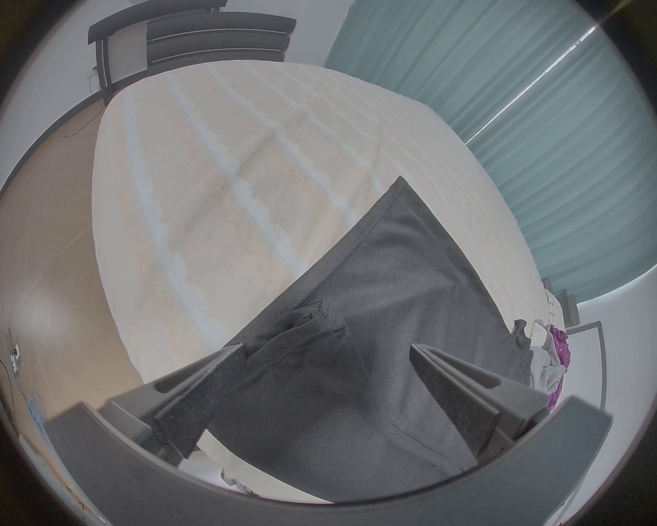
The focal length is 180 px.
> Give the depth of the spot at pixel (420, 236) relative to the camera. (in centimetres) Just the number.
20.2
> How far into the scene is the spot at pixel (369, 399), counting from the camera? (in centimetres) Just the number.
11.6
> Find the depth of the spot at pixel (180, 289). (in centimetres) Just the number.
9.9
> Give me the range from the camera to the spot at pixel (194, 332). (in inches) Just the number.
3.7
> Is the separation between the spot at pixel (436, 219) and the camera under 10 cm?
no
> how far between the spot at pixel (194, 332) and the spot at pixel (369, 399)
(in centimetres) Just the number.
13.8
